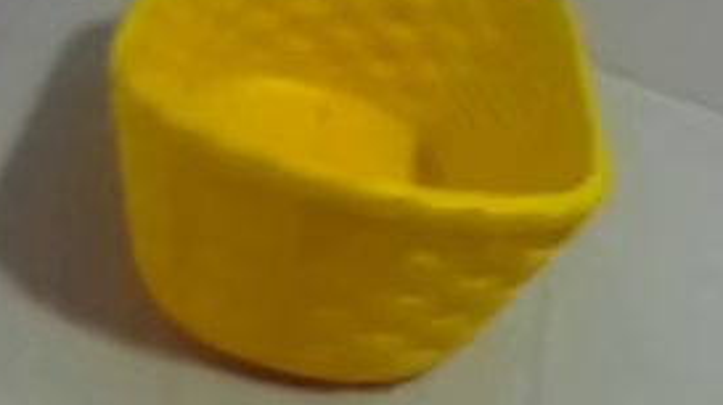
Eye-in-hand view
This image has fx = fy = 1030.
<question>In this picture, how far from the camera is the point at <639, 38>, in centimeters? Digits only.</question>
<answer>72.4</answer>
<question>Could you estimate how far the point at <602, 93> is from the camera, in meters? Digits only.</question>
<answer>0.718</answer>
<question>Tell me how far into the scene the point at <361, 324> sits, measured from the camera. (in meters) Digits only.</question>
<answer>0.388</answer>
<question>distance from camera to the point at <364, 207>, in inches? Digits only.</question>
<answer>13.5</answer>
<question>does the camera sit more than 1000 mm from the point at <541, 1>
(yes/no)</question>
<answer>no</answer>
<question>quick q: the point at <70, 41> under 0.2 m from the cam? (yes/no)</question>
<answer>no</answer>
